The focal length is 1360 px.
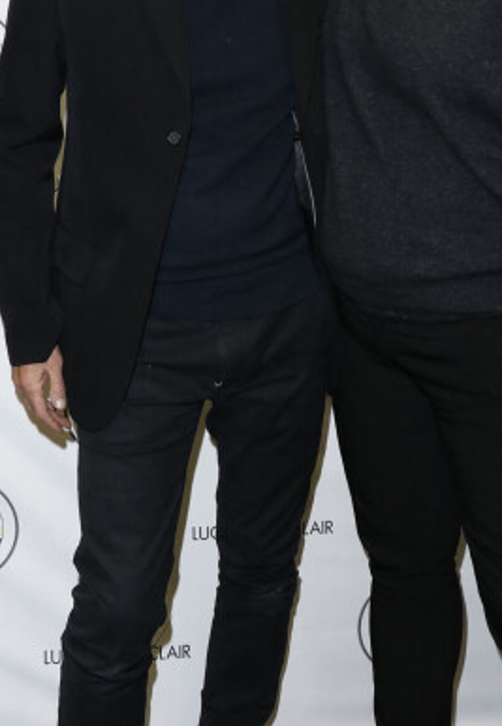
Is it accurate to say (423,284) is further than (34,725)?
No

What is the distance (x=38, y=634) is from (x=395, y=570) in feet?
2.45

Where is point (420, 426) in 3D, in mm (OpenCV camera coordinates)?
(236, 88, 1880)

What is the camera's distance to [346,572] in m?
2.47

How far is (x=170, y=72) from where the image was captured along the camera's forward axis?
173 centimetres

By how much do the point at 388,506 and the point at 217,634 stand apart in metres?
0.34

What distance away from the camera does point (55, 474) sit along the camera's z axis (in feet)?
7.81

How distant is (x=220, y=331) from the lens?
1.84m

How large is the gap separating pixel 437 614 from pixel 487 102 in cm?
80

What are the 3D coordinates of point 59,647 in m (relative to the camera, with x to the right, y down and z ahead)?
(-0.34, 0.51, 2.47)

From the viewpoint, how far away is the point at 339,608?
97.7 inches

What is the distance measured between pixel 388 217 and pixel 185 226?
28cm

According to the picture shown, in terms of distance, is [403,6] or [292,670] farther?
[292,670]

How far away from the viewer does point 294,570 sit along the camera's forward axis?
6.81 ft

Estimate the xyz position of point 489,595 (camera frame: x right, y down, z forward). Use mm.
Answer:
(321, 312, 1811)

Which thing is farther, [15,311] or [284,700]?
[284,700]

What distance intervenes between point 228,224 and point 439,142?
31 centimetres

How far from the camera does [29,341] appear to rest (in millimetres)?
1872

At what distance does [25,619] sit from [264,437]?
28.4 inches

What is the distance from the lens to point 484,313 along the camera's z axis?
1.68 m

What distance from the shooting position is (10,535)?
2.39m
